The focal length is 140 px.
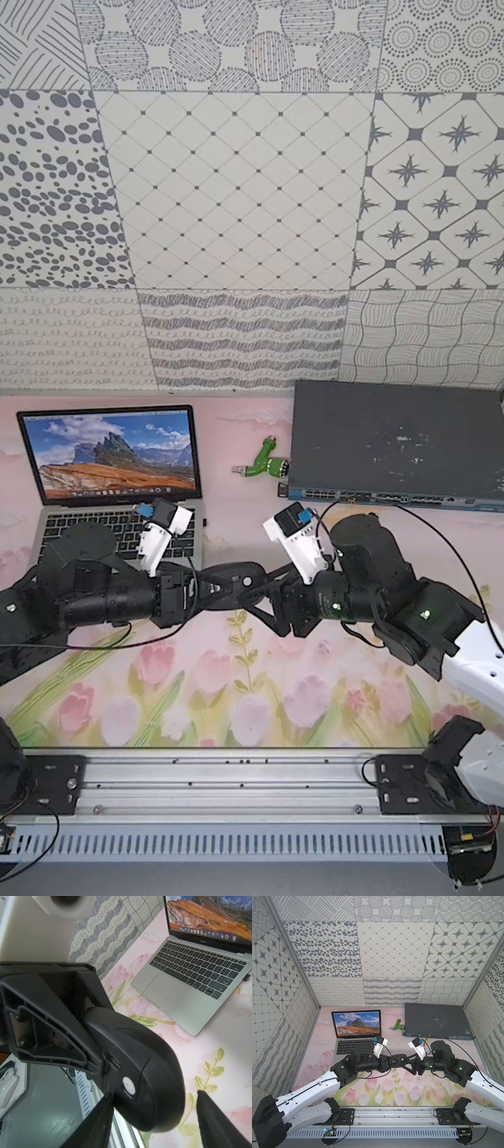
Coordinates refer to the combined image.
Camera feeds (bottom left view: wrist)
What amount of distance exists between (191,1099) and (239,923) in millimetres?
352

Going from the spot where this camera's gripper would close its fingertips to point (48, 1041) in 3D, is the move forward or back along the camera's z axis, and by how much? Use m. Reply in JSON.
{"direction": "forward", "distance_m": 0.039}

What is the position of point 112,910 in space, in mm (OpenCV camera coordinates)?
(-51, -424, 589)

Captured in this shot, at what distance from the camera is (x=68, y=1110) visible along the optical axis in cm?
45.6

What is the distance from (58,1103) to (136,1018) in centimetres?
35.1

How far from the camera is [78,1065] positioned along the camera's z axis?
0.11m

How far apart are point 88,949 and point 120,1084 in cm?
65.5

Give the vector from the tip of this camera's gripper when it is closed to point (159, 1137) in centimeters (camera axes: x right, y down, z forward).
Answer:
(4.4, 15.5, 16.9)

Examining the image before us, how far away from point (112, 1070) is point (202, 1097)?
5.6cm

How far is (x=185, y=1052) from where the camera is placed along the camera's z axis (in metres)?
0.29

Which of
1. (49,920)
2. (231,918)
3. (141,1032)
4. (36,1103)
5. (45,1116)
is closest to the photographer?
(141,1032)

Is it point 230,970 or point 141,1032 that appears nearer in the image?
point 141,1032

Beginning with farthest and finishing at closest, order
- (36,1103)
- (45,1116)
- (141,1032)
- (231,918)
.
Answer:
(36,1103) > (45,1116) > (231,918) > (141,1032)

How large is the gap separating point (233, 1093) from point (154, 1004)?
0.27 meters

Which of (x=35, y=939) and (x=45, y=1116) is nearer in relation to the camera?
(x=35, y=939)

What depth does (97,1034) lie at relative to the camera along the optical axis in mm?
94

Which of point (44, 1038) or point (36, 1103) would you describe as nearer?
point (44, 1038)

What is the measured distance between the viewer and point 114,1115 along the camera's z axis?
7.8 cm

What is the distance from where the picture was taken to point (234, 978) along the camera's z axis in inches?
10.45

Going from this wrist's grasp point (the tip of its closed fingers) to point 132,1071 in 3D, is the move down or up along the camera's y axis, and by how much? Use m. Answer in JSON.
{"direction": "up", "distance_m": 0.024}

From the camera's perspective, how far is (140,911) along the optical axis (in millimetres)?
625

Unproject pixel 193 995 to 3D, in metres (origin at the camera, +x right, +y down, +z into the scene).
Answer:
(0.166, -0.061, 0.319)

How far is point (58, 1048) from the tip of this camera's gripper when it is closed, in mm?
86

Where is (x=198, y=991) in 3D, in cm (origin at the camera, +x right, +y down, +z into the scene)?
(17.5, -6.9, 31.3)

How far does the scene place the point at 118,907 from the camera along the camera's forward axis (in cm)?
58.9

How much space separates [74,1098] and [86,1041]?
431 millimetres

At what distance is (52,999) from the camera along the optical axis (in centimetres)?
10.8
